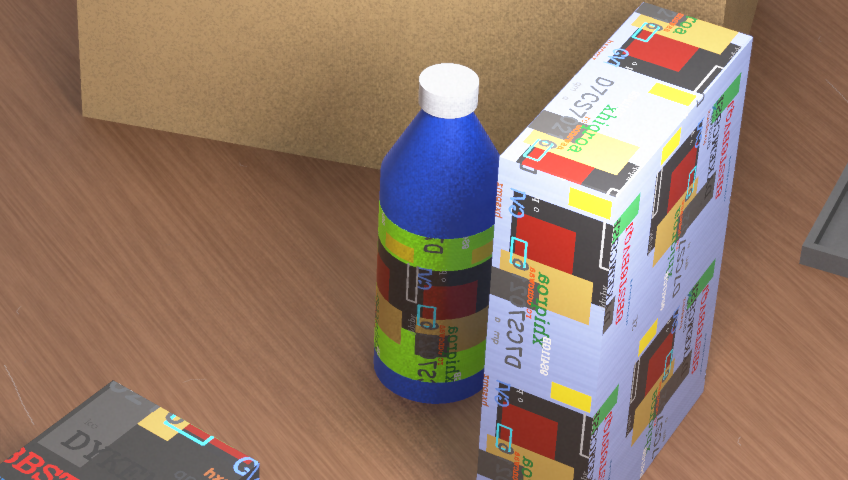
**Tell me the distance between the camera and the bottle located at (436, 245). Tell me briefly.**
Approximately 1.32 m.

**Tell me if the box located at (611, 254) is farther away than the surface at (13, 366). (yes/no)**
No.

**For this image, determine the depth of the surface at (735, 312). Tell me briefly.**
1.46 m, roughly.

**If you stretched a string from the box located at (611, 254) straight to the surface at (844, 124), how long would it be? Tell me briefly.**
Roughly 0.48 m in a straight line.

